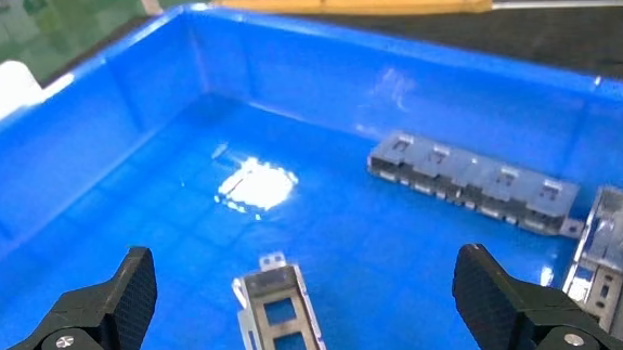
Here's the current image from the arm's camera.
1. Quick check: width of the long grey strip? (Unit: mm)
35 mm.
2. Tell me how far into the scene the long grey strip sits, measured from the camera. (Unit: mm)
281 mm.
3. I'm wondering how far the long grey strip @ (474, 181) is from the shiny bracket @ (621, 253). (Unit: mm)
85 mm.
